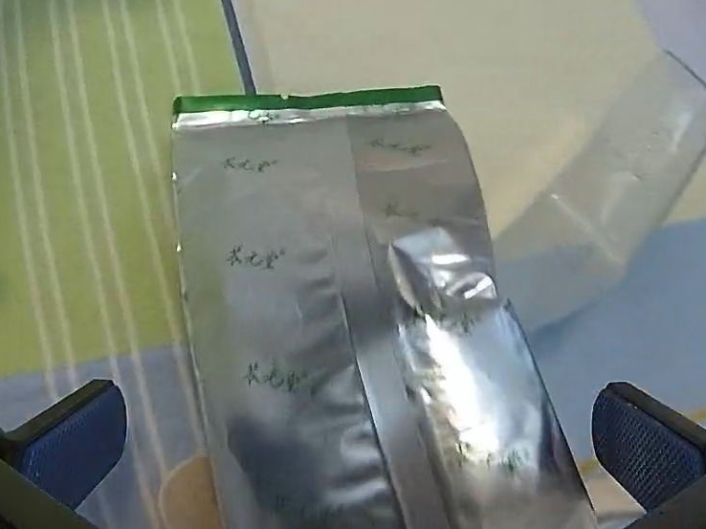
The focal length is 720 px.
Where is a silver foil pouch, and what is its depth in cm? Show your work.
Position in the image: (351, 319)
Opposite edges: (192, 362), (513, 312)
Size in pixels = √((513 − 192)² + (362 − 312)²) = 325 px
Physical size ≈ 6.9 cm
Distance from the camera = focal length × physical size / size in pixels = 720 × 6.9 / 325 = 15.3 cm
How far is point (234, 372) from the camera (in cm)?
14.6
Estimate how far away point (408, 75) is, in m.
0.23
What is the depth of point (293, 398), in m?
0.14
